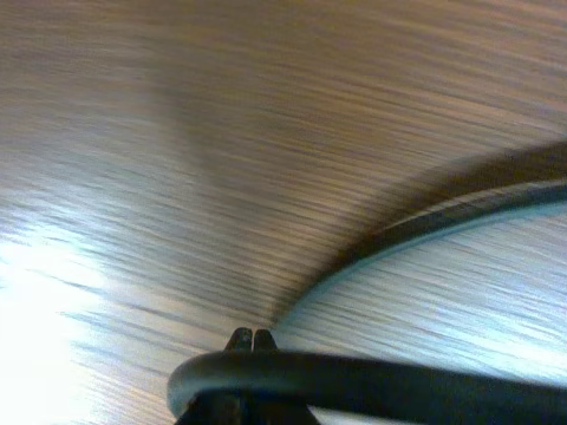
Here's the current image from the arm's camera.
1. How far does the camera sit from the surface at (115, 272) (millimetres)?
106 mm.
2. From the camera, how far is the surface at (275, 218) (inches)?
4 in.
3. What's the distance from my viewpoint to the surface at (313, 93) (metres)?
0.08 m.
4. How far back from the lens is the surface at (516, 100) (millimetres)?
79 mm.
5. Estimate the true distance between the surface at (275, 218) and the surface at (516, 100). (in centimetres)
6 cm.
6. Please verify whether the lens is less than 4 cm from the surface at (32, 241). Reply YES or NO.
NO.
